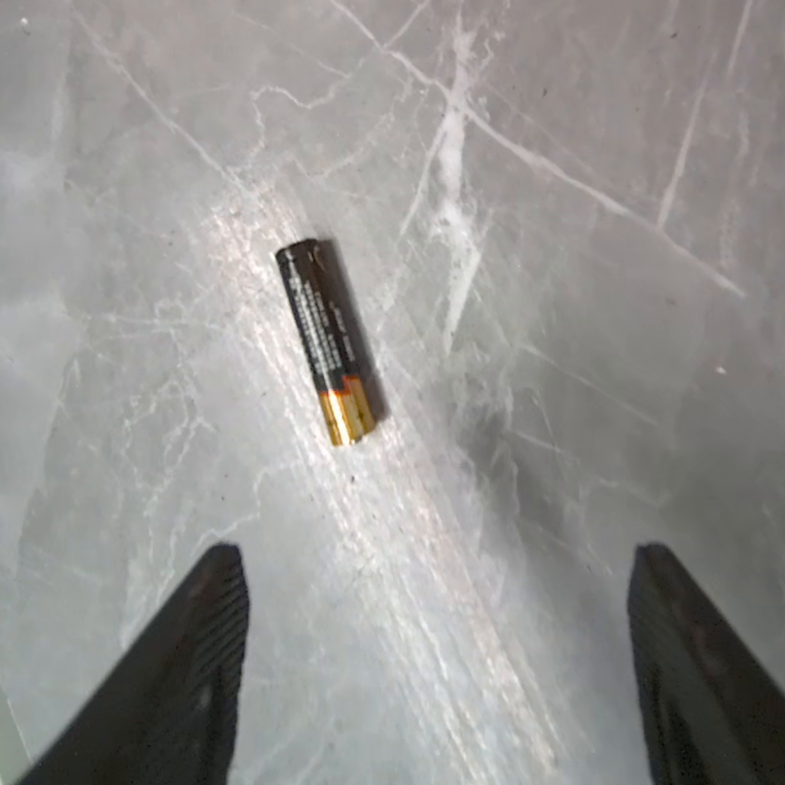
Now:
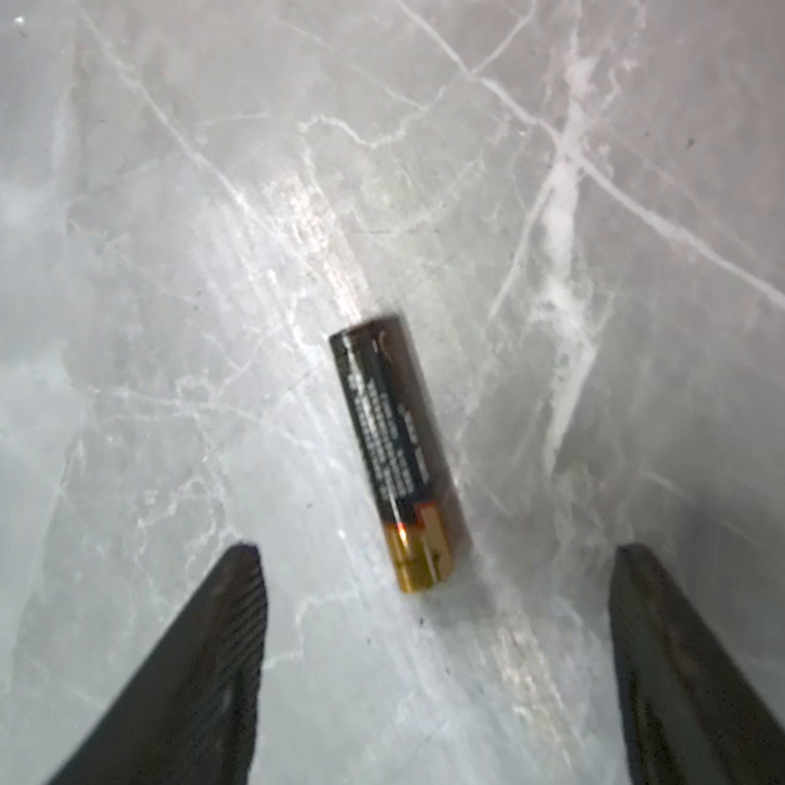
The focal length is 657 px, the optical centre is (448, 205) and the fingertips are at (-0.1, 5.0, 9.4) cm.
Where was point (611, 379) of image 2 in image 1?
[492, 275]
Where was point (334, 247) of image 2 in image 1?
[279, 188]
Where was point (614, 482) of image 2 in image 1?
[496, 354]
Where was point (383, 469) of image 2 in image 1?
[317, 349]
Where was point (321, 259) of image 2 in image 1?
[270, 197]
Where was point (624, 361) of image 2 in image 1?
[502, 260]
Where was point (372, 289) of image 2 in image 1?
[310, 218]
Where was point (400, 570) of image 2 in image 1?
[333, 430]
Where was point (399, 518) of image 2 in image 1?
[330, 386]
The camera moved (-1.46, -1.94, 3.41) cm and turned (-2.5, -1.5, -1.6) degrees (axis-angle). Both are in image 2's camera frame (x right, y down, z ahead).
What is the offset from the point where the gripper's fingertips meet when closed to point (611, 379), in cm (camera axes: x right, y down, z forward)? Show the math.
In image 1: (492, 275)
Lens distortion: small
With the camera's turn undone = (492, 275) rotated by (2.5, 1.5, 1.6) degrees = (508, 248)
Parallax in y = 248 - 379 = -131 px
Pixels from centre = 248 - 205 = 43 px
Depth = (focal length * move down - pixels from centre * move ahead) / parallax = (657 * (-1.94) - 43 * 3.41) / (-131) = (-1274.58 - 146.63) / (-131) = -1421.21 / (-131) = 10.8 cm
Right of the camera ~ 2.7 cm
Down from the camera ~ 2.7 cm
Offset = (right, down, depth) - fingertips = (2.7, 2.7, 10.8) - (-0.1, 5.0, 9.4) = (2.8, -2.3, 1.4) cm
Is that point where the fingertips would close? no
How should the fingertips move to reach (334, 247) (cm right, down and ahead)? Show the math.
In image 1: (279, 188)
Lens distortion: small
With the camera's turn undone = (279, 188) rotated by (2.5, 1.5, 1.6) degrees = (298, 155)
Parallax in y = 155 - 247 = -92 px
Pixels from centre = 155 - 205 = -50 px
Depth = (focal length * move down - pixels from centre * move ahead) / parallax = (657 * (-1.94) - (-50) * 3.41) / (-92) = (-1274.58 - (-170.5)) / (-92) = -1104.08 / (-92) = 12.0 cm
Right of the camera = (x - centre x) * depth / focal length = (334 - 448) * 12.0 / 657 = -2.1 cm
Down from the camera = (y - centre y) * depth / focal length = (247 - 205) * 12.0 / 657 = 0.8 cm
Offset = (right, down, depth) - fingertips = (-2.1, 0.8, 12.0) - (-0.1, 5.0, 9.4) = (-2.0, -4.2, 2.6) cm
Is that point where the fingertips would close? no
